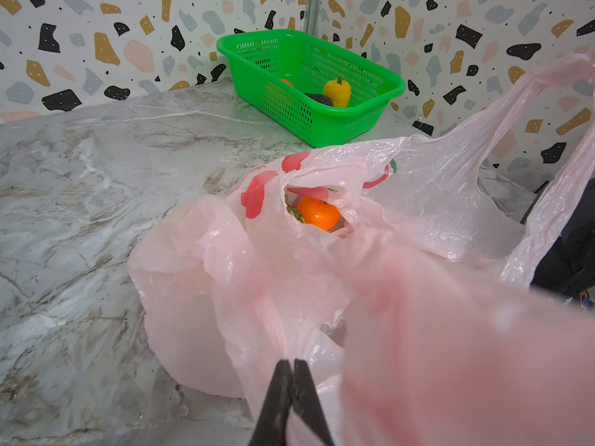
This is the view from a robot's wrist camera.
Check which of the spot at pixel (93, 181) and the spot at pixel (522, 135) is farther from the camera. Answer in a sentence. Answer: The spot at pixel (522, 135) is the more distant one.
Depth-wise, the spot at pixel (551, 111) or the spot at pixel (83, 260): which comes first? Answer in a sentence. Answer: The spot at pixel (83, 260) sits closer.
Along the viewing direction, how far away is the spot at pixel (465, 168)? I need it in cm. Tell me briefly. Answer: Approximately 27.0 cm.
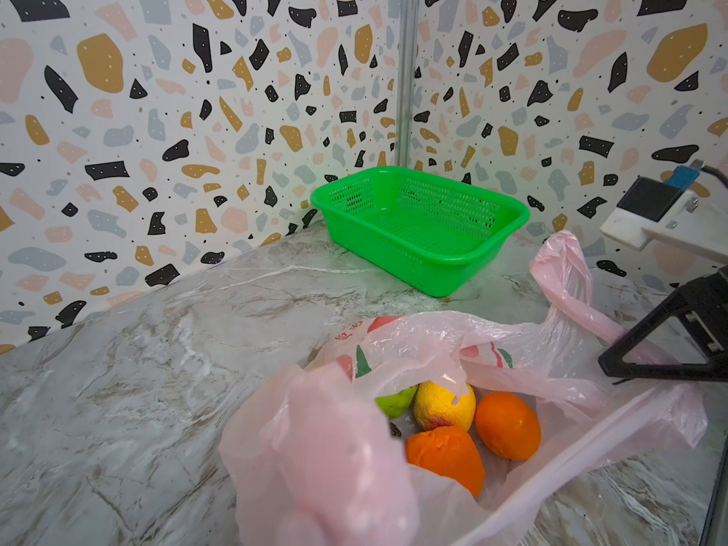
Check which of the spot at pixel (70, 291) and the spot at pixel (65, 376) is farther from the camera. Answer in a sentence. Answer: The spot at pixel (70, 291) is the more distant one.
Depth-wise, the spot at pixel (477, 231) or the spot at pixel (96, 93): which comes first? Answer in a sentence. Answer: The spot at pixel (96, 93) sits closer.
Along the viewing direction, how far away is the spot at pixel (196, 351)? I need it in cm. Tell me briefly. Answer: Approximately 42.6 cm.
